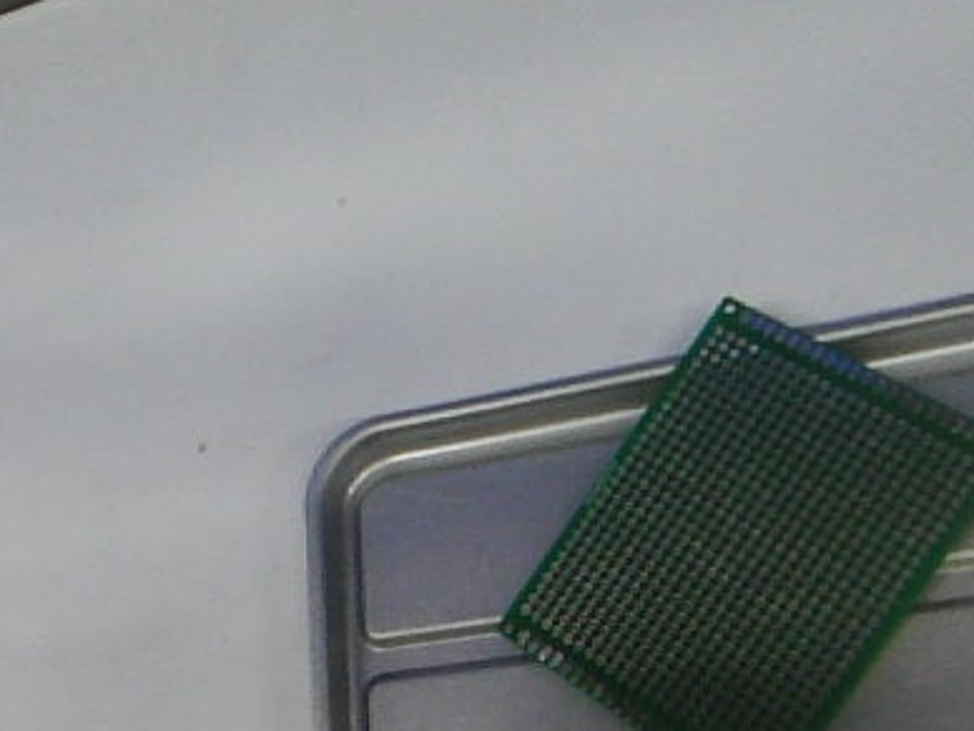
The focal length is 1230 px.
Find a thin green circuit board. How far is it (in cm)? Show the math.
Pixel: (774, 518)
Edge pixels: (632, 721), (873, 372)
Size in pixels = √((873 − 632)² + (721 − 372)²) = 424 px
Physical size ≈ 8.1 cm
Depth = focal length × physical size ÷ size in pixels = 1230 × 8.1 ÷ 424 = 23.5 cm
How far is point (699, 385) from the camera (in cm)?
24.7
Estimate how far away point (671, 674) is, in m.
0.235
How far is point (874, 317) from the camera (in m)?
0.240
